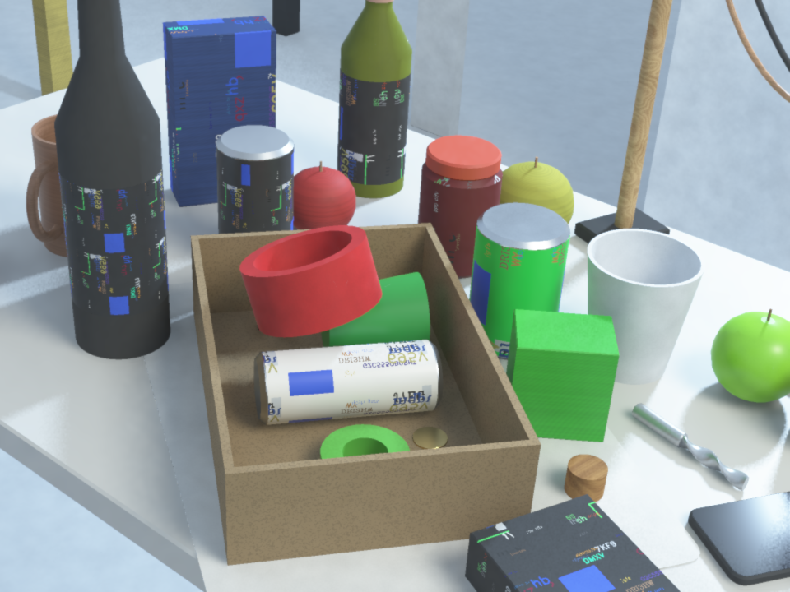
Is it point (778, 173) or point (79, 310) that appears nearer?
point (79, 310)

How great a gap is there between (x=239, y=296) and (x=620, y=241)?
0.316 m

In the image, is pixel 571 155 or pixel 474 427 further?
pixel 571 155

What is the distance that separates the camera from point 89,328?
0.942 metres

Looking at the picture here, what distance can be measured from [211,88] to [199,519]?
473mm

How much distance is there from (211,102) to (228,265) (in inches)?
8.44

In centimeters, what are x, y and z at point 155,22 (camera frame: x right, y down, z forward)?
(-80.6, -91.9, 405.1)

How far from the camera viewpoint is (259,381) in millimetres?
858

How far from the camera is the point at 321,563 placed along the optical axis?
77.2cm

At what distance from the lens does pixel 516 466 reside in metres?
0.774

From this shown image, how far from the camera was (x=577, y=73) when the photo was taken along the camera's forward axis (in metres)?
3.860

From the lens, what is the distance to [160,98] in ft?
4.612

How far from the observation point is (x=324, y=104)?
4.652 feet

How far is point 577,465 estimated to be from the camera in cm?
83.7

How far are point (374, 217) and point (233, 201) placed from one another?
19.4 cm

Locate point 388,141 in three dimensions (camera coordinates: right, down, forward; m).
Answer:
(-0.006, -0.153, 1.188)

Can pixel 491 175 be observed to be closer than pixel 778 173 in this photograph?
Yes
